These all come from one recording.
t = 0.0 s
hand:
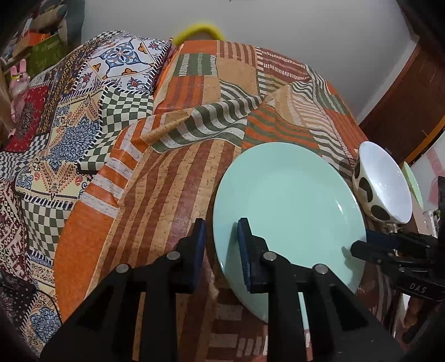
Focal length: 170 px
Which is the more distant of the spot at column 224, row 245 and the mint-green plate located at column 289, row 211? mint-green plate located at column 289, row 211
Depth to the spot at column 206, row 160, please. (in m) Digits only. 0.155
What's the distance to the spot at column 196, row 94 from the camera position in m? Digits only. 0.273
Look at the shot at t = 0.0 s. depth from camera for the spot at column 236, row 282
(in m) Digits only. 0.092
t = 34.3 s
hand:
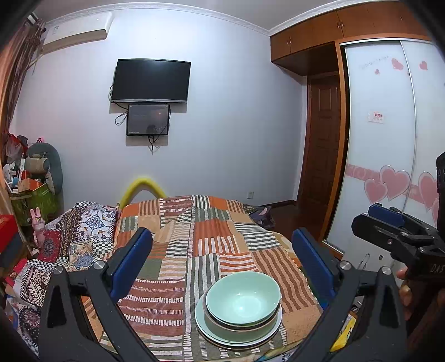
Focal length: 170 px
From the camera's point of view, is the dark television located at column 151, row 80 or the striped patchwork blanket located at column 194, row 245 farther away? dark television
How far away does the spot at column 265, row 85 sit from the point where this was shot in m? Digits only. 1.829
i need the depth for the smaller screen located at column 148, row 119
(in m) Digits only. 1.334
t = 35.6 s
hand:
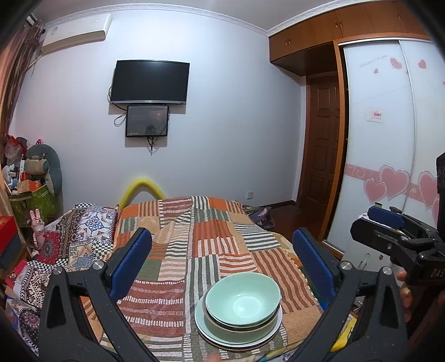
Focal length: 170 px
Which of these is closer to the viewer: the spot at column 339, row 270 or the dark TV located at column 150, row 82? spot at column 339, row 270
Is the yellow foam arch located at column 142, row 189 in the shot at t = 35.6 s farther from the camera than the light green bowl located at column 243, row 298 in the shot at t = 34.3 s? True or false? True
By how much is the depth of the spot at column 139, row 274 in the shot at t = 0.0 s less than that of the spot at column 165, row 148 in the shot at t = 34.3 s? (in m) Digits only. 1.480
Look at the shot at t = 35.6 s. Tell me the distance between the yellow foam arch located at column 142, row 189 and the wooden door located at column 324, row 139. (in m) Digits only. 2.224
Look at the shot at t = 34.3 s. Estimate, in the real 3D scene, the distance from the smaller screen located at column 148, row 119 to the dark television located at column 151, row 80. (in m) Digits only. 0.369
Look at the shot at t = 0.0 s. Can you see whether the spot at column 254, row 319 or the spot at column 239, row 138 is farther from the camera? spot at column 239, row 138
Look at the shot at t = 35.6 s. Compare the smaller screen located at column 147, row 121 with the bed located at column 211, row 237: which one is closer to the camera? bed
